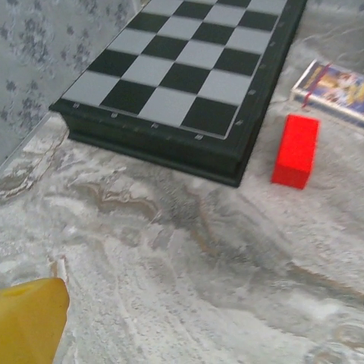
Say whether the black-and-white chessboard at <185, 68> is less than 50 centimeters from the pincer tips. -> Yes.
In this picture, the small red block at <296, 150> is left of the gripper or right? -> The small red block at <296, 150> is positioned to the gripper's right.
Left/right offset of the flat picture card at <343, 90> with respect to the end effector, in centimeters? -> The left/right gap between the gripper fingers and the flat picture card at <343, 90> measures 13.2 centimeters right.
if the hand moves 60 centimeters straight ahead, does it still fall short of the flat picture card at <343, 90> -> No.
